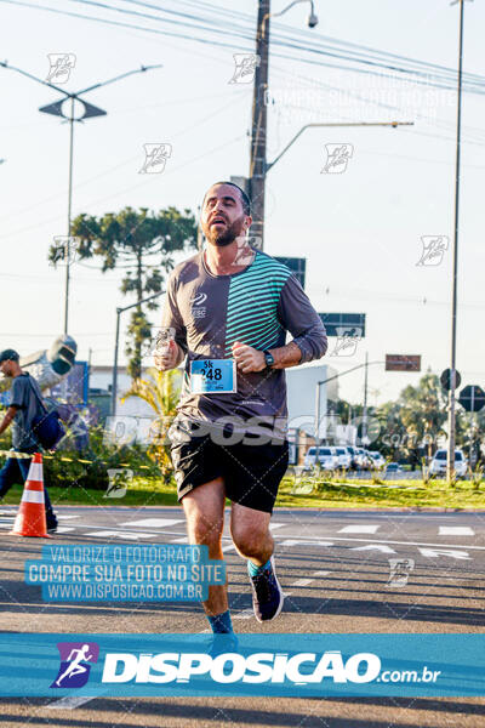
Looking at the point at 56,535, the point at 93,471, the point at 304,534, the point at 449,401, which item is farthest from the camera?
the point at 449,401

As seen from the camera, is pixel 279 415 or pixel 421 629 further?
pixel 421 629

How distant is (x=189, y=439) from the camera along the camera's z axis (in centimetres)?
460

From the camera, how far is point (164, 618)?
606 cm

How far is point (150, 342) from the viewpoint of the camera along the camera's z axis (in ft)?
16.7

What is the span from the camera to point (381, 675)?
466cm

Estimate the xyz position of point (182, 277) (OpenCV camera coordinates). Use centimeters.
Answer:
(-28, -40, 483)

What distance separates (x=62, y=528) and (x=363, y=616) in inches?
250

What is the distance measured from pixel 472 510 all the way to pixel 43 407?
13.1m

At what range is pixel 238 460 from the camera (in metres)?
4.54

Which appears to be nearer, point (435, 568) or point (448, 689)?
point (448, 689)

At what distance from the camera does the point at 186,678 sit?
14.7 feet

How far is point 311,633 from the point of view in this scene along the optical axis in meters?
5.55

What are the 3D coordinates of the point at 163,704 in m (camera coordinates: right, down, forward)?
(-0.31, 1.32, 4.06)

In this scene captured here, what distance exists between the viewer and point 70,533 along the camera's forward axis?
1133 cm

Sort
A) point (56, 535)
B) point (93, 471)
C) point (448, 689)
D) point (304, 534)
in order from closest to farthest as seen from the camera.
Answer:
1. point (448, 689)
2. point (56, 535)
3. point (304, 534)
4. point (93, 471)

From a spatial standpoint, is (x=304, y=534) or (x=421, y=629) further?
(x=304, y=534)

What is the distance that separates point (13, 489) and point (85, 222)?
57.6 feet

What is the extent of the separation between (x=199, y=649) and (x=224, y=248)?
6.26ft

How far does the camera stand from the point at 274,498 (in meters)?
4.64

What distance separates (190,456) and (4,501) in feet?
43.7

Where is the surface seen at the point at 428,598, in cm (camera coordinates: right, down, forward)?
(128, 161, 721)

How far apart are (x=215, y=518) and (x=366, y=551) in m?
6.57
